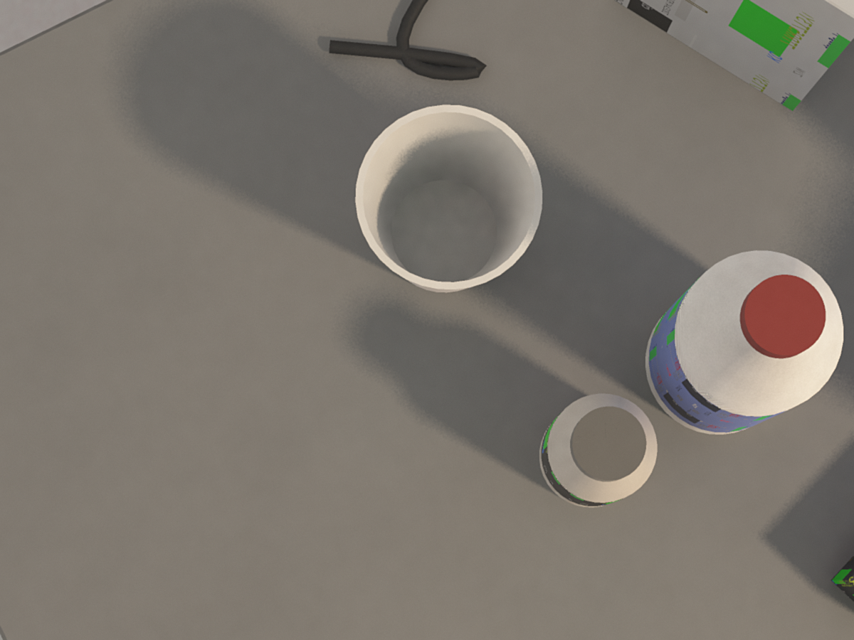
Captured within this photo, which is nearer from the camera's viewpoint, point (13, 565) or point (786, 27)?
point (786, 27)

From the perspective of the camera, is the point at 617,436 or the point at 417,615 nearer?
the point at 617,436

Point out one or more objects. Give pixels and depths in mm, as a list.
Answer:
- bottle [598, 451]: 990 mm

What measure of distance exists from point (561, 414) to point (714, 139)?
0.537 ft

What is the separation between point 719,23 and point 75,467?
341 millimetres

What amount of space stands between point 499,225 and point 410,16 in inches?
4.10

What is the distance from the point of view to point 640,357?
3.584 ft

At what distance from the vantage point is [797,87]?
1.07 meters

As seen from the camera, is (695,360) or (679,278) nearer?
(695,360)

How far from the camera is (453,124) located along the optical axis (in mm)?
1015

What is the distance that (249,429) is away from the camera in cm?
108.7

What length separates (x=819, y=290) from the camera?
0.95 m

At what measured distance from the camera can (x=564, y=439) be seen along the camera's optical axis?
100.9cm

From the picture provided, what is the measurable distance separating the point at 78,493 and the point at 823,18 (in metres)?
0.39

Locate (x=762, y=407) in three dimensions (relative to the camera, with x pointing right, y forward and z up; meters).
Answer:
(0.130, 0.953, -0.034)

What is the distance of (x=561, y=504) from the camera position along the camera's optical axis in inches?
42.71

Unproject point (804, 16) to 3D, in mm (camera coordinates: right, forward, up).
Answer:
(149, 969, 120)

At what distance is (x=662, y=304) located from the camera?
3.593ft
